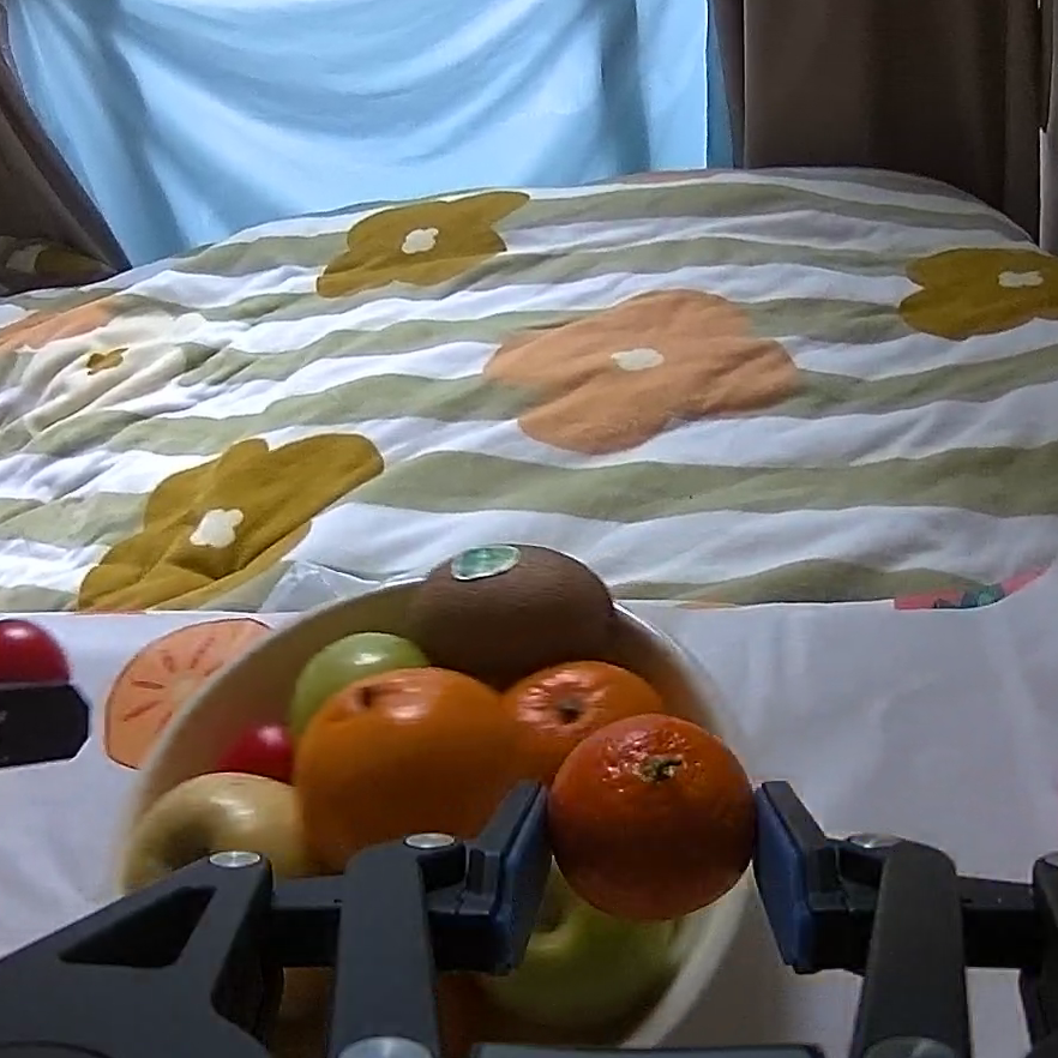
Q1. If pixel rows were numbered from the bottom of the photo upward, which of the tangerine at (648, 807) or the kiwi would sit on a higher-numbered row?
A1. the kiwi

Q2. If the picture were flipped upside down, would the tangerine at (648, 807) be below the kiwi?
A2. no

